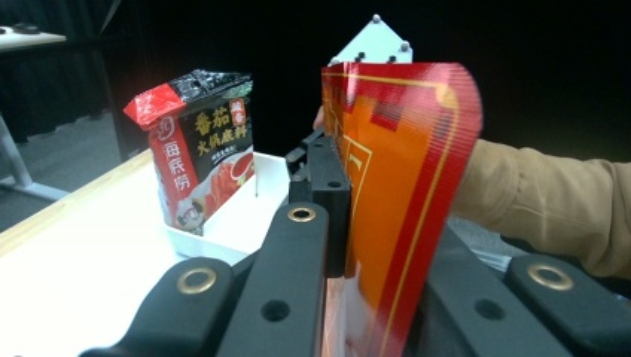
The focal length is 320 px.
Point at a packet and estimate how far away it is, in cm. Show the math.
Pixel: (191, 112)
Edge pixels: (181, 76), (227, 199)
Size in pixels = √((227 − 181)² + (199 − 76)²) = 131 px
True size ≈ 15.8 cm
Distance = focal length × true size / size in pixels = 320 × 15.8 / 131 = 38.6 cm
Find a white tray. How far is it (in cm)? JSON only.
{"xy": [237, 226], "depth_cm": 45.0}
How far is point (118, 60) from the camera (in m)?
1.272
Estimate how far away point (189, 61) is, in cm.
113.8
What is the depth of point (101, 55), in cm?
124.0
